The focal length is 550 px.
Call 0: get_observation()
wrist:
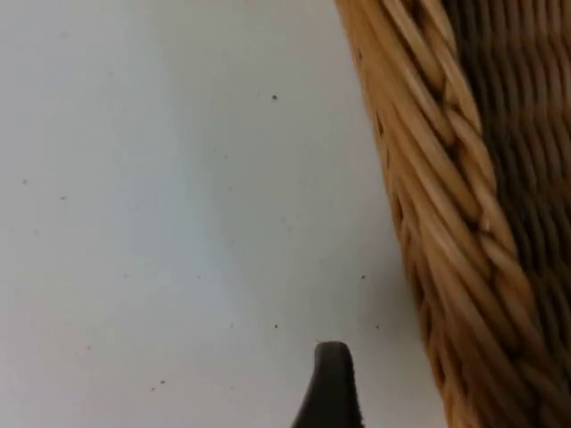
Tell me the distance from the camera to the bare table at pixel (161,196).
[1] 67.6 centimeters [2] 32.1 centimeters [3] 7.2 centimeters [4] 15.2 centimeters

4

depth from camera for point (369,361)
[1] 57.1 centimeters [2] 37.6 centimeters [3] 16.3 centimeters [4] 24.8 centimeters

3

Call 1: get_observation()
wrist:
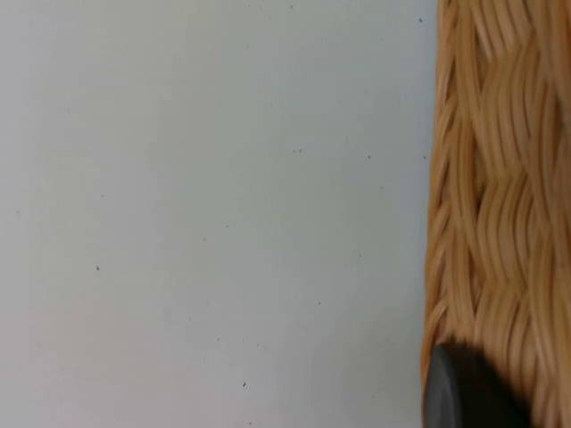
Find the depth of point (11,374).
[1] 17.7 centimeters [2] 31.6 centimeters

1

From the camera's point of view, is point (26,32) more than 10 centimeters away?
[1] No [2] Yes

2

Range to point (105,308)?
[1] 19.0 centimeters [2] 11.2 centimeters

1

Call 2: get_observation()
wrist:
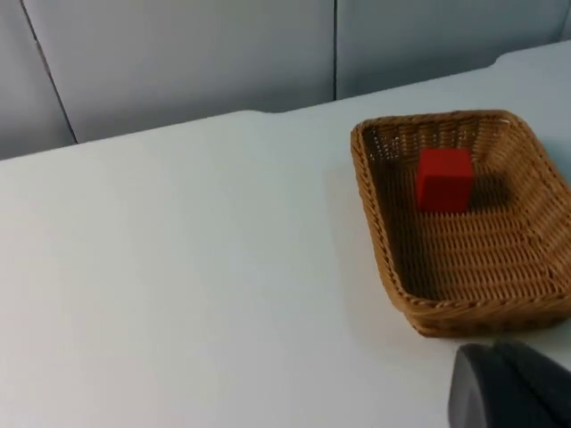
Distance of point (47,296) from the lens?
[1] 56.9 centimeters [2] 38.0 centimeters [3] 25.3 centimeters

1

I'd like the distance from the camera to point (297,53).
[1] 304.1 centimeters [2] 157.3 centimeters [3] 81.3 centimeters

3

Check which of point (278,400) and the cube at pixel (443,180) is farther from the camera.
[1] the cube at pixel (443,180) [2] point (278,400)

1

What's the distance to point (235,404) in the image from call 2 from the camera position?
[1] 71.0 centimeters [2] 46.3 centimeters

2

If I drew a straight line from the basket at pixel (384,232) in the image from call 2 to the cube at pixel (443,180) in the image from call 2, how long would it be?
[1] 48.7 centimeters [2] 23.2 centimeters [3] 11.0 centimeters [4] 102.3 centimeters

3

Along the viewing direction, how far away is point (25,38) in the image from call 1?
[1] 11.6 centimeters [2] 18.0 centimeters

2

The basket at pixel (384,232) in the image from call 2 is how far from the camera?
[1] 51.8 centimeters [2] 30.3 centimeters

1

